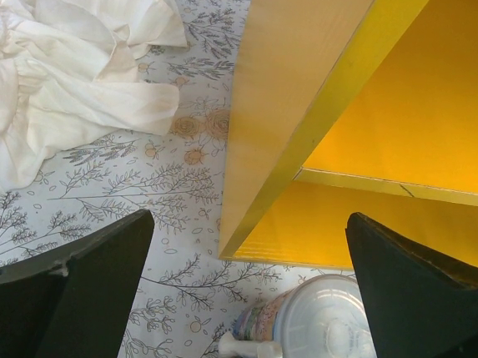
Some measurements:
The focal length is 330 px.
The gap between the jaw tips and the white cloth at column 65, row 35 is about 28.2 centimeters.
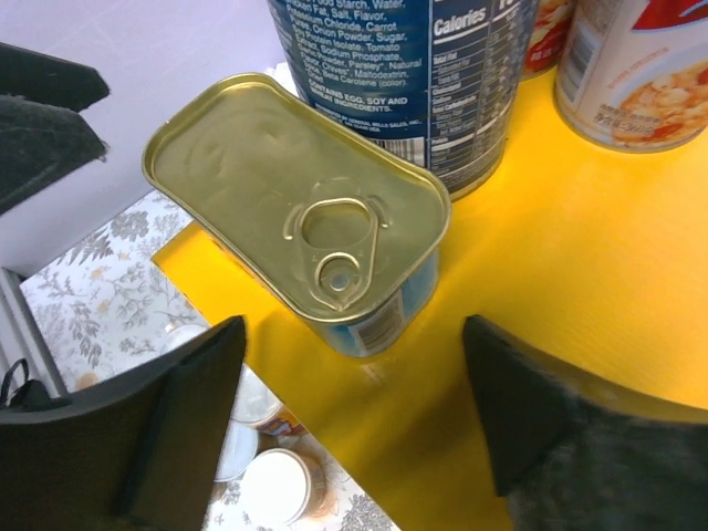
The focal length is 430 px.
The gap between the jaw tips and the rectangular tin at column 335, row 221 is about 4.3 centimeters.
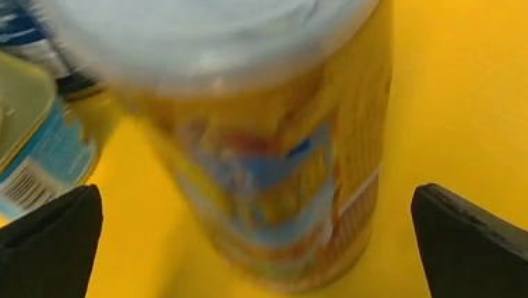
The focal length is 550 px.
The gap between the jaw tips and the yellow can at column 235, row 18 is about 7.3 centimeters.
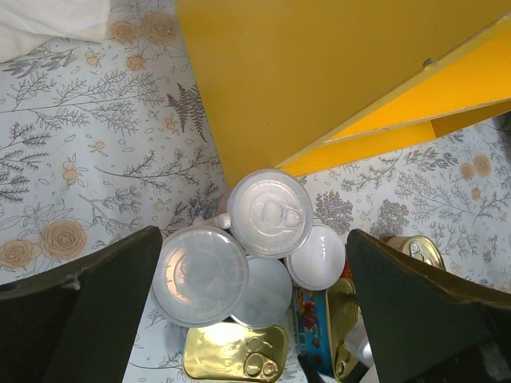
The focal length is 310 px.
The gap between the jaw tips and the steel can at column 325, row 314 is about 20.9 centimeters.
